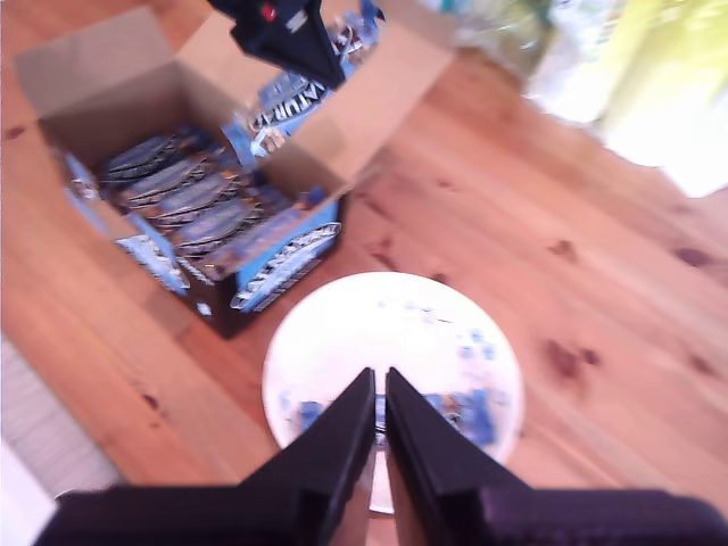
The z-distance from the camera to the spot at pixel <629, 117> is 0.61 meters.
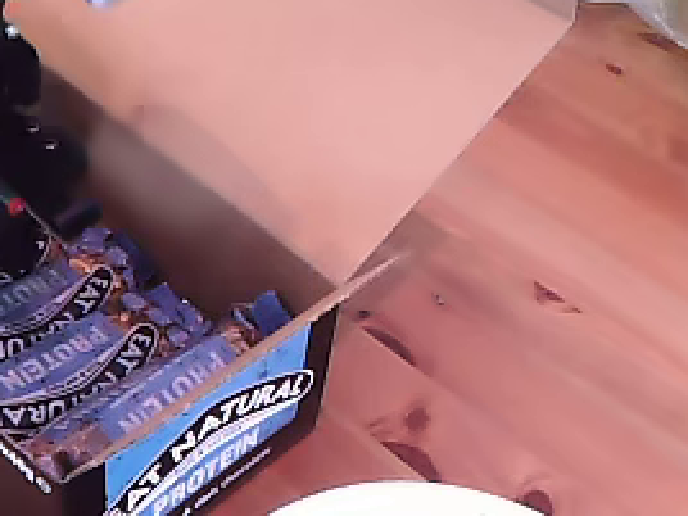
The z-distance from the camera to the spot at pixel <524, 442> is 0.52 meters.
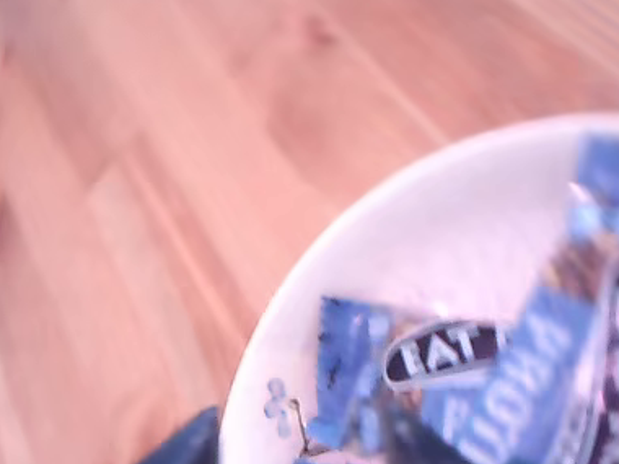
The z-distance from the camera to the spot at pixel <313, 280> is 0.22 meters.
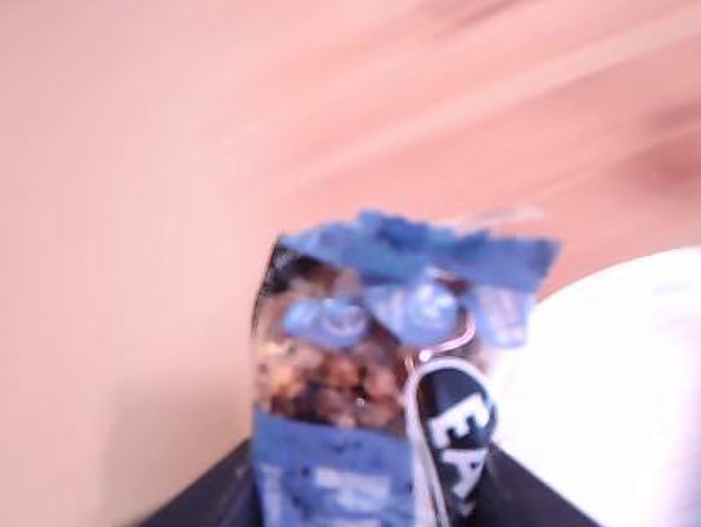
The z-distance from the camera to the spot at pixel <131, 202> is 0.33 meters.
